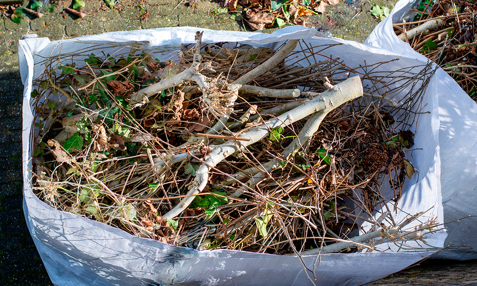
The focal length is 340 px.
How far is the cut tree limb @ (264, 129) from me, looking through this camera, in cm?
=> Roughly 70.7 cm
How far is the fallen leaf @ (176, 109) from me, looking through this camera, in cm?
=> Roughly 74.1 cm
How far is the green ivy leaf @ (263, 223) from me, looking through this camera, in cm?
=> Roughly 70.7 cm
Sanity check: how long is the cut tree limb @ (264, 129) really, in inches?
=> Roughly 19.4 in
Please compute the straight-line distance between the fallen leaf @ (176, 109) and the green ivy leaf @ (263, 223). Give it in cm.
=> Roughly 30.6 cm
